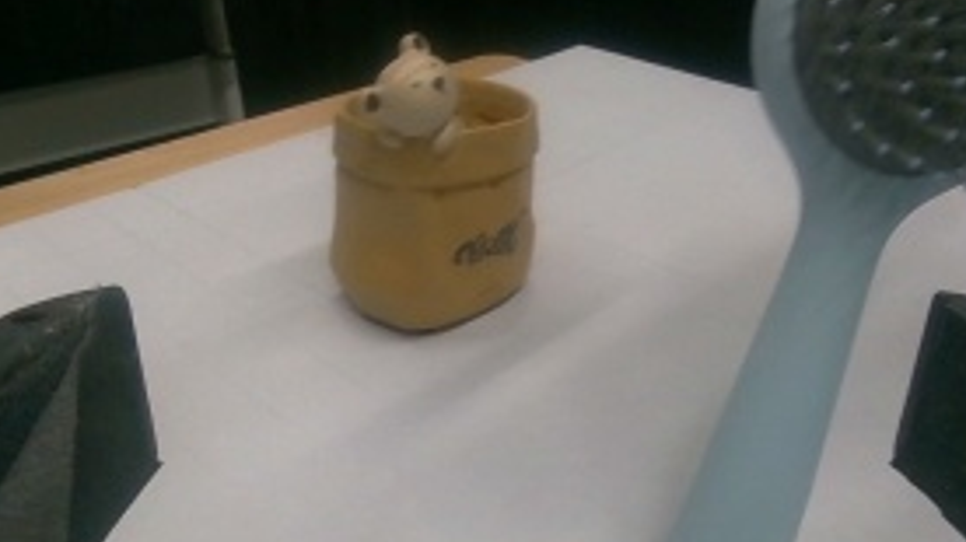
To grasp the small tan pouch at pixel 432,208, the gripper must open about 7.1 cm.
